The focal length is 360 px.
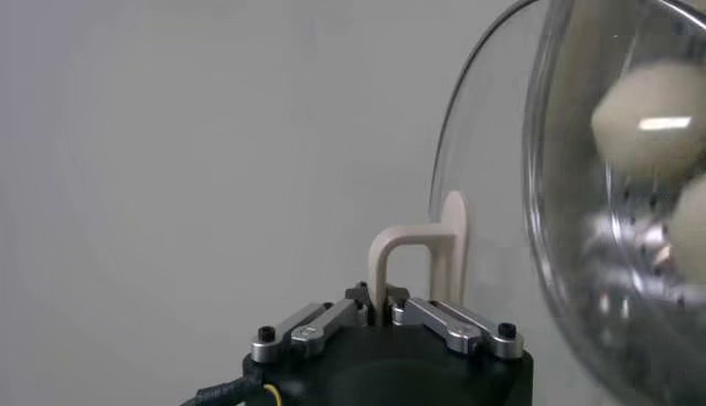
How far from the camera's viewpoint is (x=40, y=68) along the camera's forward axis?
0.570 m

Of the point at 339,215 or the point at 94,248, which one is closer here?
the point at 339,215

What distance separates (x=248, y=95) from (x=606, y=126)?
0.460 metres

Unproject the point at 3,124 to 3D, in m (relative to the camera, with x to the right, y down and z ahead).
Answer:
(-0.579, -0.135, 0.590)

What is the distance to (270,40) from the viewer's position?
0.527 m

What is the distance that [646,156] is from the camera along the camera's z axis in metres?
0.233

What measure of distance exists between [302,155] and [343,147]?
0.207 feet

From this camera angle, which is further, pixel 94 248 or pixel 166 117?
pixel 94 248

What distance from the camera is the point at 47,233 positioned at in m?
0.610

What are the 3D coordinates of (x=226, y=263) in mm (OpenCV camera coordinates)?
(-211, 92, 586)

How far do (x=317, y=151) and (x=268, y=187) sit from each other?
0.094 m

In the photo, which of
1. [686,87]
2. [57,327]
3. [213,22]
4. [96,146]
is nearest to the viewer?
[686,87]

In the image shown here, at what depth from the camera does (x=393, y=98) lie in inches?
20.62

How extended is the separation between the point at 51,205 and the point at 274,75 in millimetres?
441

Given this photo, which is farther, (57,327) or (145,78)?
(57,327)

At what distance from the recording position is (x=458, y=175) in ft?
1.749

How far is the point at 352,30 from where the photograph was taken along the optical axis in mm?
513

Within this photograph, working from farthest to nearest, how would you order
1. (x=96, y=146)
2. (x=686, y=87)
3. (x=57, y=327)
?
1. (x=57, y=327)
2. (x=96, y=146)
3. (x=686, y=87)

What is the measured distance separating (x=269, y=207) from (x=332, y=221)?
0.101 metres

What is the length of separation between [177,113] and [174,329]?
35.9 centimetres

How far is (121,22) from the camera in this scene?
54.7 centimetres

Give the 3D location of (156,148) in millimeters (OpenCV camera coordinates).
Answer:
(-317, -92, 569)

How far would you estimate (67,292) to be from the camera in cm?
62.3
